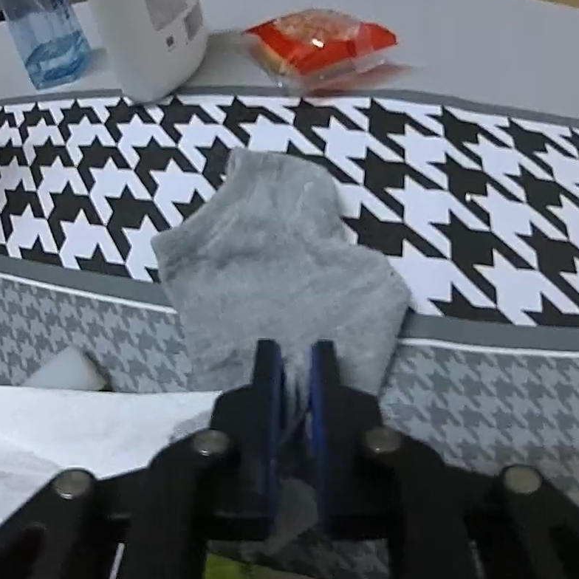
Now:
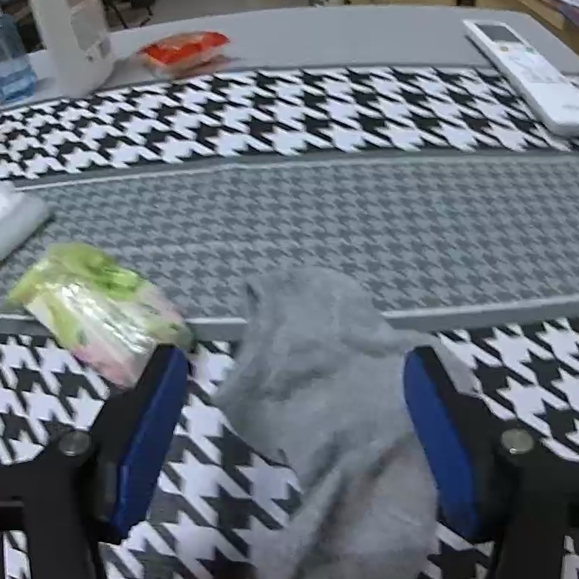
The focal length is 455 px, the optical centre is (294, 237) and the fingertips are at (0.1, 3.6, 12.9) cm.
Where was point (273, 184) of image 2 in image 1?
[498, 391]
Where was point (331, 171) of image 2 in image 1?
out of view
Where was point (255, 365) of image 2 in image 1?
out of view
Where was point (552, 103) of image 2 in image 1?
out of view
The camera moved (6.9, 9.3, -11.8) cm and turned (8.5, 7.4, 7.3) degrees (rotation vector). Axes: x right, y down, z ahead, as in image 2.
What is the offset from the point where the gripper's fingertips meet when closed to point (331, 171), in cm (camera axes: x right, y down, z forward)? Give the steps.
Same point in image 1: out of view, so can't triangulate
Estimated depth ≈ 25.3 cm
Right of the camera = (x − centre x) × depth / focal length = (331 − 294) × 25.3 / 455 = 2.1 cm
Down from the camera = (y − centre y) × depth / focal length = (171 − 237) × 25.3 / 455 = -3.7 cm
Offset = (right, down, depth) − fingertips = (2.1, -3.7, 25.3) − (0.1, 3.6, 12.9) = (2.0, -7.3, 12.4) cm
Would the fingertips close on that exact spot? no
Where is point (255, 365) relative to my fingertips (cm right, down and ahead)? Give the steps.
Same point in image 1: out of view, so can't triangulate
Estimated depth ≈ 15.8 cm
Right of the camera ≈ -1.4 cm
Down from the camera ≈ 4.6 cm
Offset = (right, down, depth) − fingertips = (-1.4, 4.6, 15.8) − (0.1, 3.6, 12.9) = (-1.5, 1.0, 2.9) cm
Would the fingertips close on that exact spot? no
